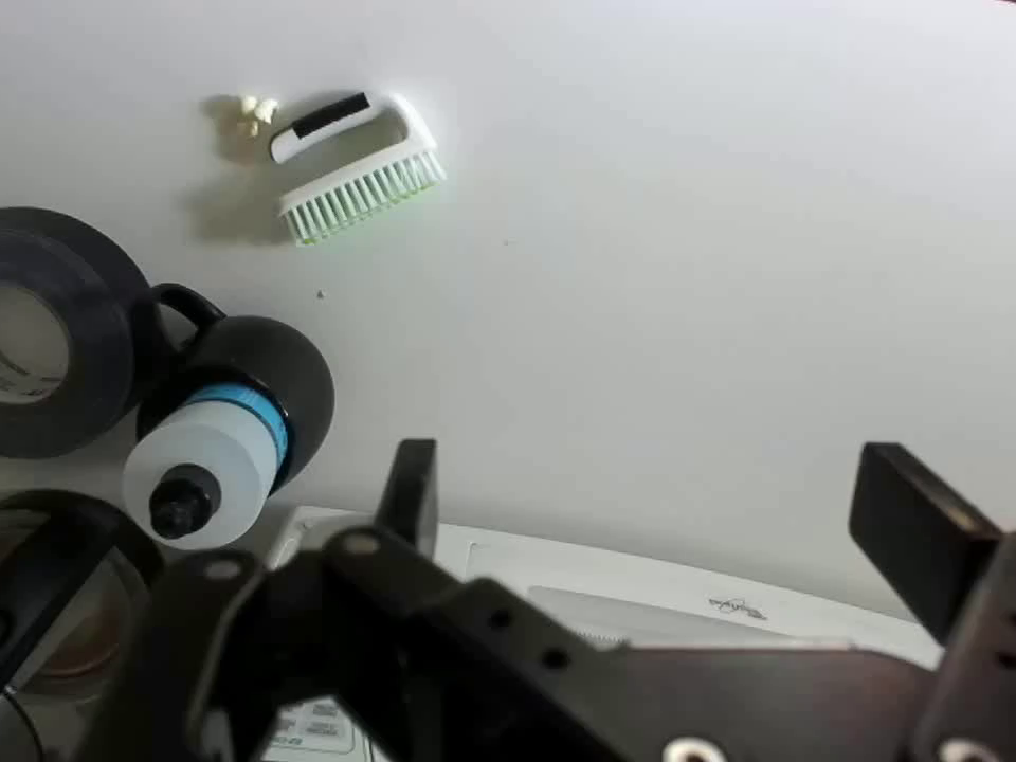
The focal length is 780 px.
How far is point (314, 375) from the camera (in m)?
0.477
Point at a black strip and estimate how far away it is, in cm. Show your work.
Position in the image: (347, 107)
Edge pixels: (293, 130), (367, 98)
Apparent span = sqrt((367 - 293)**2 + (130 - 98)**2) = 81 px
True span ~ 4.8 cm
Distance = focal length * true span / apparent span = 780 * 4.8 / 81 = 46.2 cm
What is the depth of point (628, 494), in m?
0.567
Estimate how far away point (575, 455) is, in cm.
55.6
